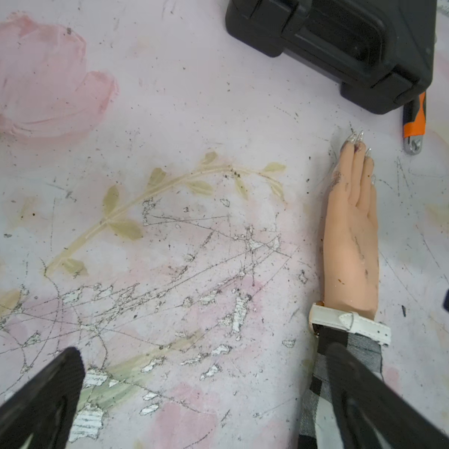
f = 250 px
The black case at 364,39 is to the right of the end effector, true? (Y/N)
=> Y
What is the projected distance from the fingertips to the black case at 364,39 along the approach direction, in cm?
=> 26.7 cm
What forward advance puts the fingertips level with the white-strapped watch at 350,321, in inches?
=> 3.7 in
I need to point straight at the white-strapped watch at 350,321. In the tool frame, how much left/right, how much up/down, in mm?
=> right 126 mm and down 85 mm
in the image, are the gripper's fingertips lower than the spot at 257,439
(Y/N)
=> N
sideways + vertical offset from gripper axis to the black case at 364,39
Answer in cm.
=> right 17.7 cm and up 12.8 cm
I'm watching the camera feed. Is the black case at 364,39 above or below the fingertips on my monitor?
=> above
